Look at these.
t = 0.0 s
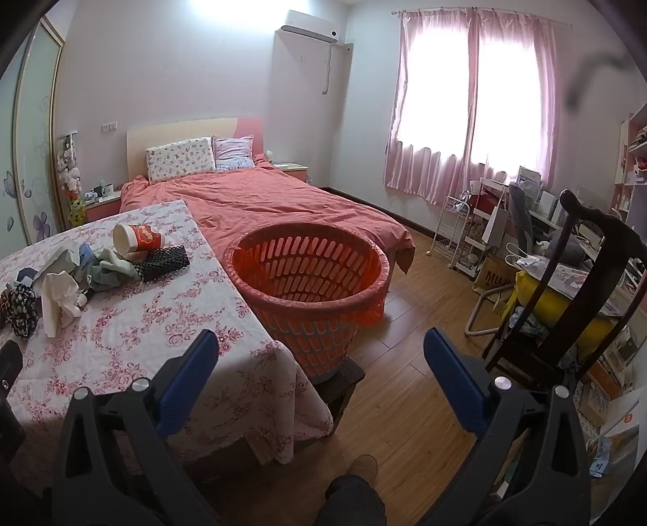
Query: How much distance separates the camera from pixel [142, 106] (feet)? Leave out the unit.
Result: 5.1
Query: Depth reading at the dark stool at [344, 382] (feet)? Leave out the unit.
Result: 1.7
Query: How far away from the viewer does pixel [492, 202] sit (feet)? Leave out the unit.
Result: 4.9
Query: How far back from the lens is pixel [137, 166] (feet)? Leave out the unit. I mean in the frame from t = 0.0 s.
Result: 5.7
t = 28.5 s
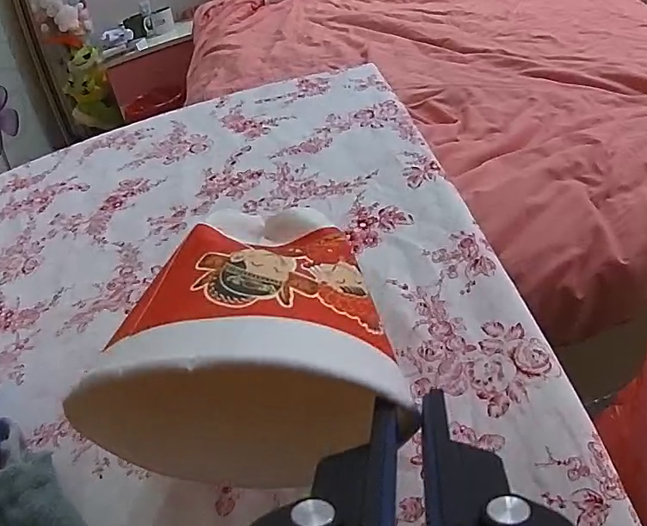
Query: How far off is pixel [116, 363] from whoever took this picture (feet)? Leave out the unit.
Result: 0.4
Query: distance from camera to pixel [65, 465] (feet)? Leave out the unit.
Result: 0.6
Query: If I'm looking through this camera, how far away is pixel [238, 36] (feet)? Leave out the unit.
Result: 5.1
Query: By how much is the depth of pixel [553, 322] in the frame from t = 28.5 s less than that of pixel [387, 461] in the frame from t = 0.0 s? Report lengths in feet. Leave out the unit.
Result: 0.3
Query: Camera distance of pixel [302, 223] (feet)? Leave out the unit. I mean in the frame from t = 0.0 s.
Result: 1.7
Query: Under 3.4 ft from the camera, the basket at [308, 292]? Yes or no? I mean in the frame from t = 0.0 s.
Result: yes
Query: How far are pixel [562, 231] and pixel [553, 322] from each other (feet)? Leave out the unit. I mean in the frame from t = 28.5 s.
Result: 0.4
